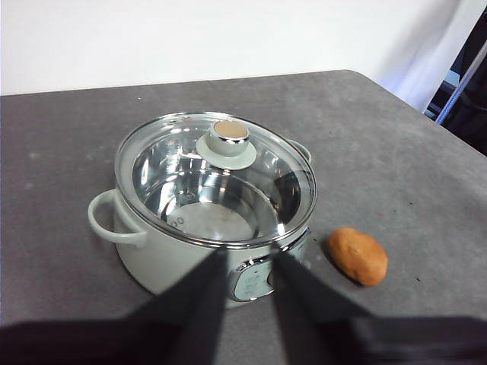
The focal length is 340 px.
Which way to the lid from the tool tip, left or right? left
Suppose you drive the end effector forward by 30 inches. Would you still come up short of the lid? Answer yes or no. No
